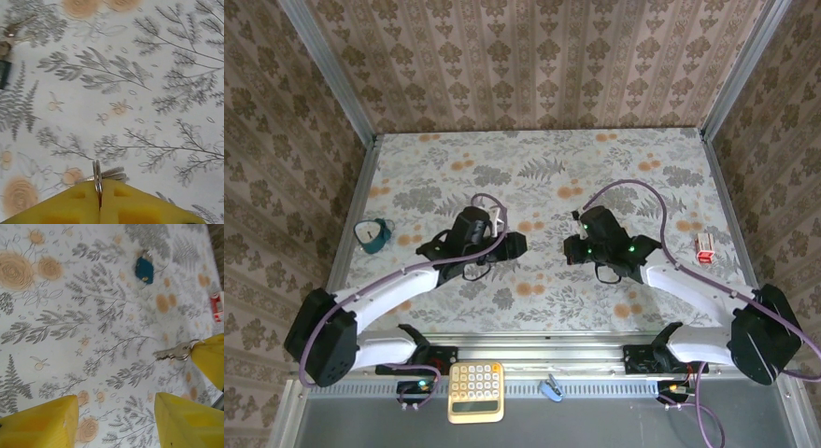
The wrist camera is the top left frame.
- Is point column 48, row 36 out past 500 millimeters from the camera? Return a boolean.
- false
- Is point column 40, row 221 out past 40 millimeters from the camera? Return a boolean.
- true
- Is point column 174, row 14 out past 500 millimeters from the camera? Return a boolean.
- false
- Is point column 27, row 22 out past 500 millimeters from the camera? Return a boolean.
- false
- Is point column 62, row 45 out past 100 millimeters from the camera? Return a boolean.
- true
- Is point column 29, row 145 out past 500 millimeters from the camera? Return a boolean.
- false
